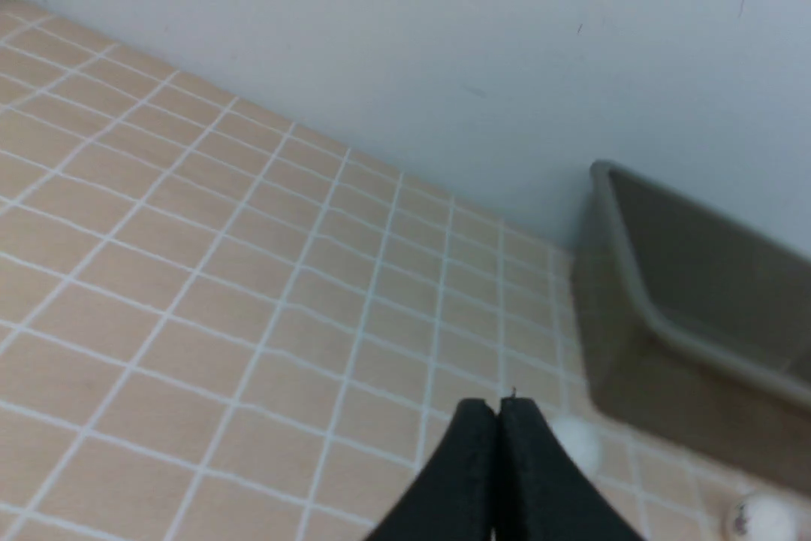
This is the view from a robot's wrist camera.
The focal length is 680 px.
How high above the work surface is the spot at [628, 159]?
Approx. 10.0cm.
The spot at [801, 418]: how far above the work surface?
Approx. 6.8cm.
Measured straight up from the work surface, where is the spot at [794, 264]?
Approx. 9.1cm.
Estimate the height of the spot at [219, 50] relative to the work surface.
Approx. 2.5cm.
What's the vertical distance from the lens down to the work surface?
Approx. 25.7cm.
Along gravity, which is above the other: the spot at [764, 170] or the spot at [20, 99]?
The spot at [764, 170].
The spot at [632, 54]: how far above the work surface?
Approx. 17.5cm.
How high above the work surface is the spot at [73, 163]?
Approx. 0.0cm.
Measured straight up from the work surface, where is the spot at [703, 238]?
Approx. 7.7cm.
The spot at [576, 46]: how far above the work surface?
Approx. 15.9cm.
